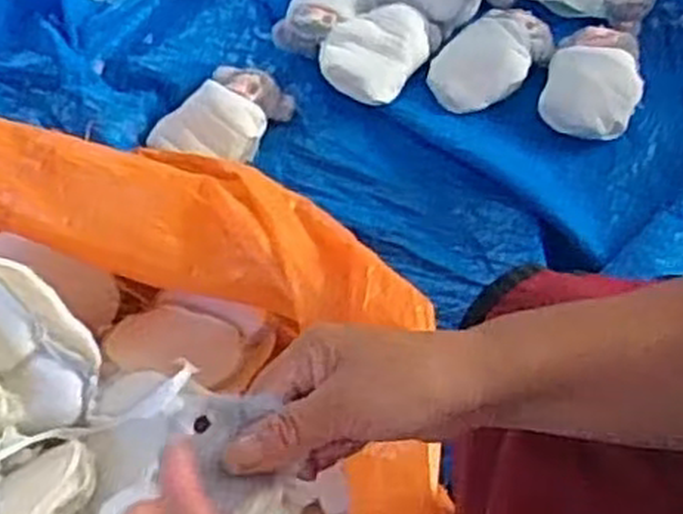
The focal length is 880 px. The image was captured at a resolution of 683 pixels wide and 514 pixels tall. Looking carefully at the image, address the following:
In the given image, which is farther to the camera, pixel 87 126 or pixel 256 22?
pixel 256 22

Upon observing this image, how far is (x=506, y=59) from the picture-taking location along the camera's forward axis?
3.655ft

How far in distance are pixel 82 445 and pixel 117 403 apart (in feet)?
0.163

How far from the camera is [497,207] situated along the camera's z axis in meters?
1.023

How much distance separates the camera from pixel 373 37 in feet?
3.771

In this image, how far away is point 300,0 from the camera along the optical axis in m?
1.185

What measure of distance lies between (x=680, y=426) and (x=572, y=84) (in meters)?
0.693

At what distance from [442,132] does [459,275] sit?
221 millimetres

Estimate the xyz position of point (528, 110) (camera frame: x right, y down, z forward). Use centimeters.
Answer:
(23.7, -18.7, 110.1)

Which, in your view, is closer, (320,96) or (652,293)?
(652,293)

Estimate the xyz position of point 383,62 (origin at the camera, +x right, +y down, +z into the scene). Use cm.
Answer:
(5.5, -25.3, 113.8)

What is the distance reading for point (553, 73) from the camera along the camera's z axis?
1.069 metres

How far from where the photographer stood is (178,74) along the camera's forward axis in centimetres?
120.6

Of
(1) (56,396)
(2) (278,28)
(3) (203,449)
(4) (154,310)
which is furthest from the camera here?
(2) (278,28)

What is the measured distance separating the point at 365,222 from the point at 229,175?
204 mm

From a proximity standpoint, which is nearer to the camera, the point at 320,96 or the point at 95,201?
the point at 95,201

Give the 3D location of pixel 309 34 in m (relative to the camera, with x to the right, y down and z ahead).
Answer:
(-0.042, -0.295, 1.163)

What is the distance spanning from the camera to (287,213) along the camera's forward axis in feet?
2.923

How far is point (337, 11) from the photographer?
46.16 inches

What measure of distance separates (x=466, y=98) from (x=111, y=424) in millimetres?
600

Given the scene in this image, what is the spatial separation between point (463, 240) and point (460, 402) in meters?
0.604

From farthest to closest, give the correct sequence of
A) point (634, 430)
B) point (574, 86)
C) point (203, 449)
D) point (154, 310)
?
1. point (574, 86)
2. point (154, 310)
3. point (634, 430)
4. point (203, 449)

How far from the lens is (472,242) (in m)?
0.995
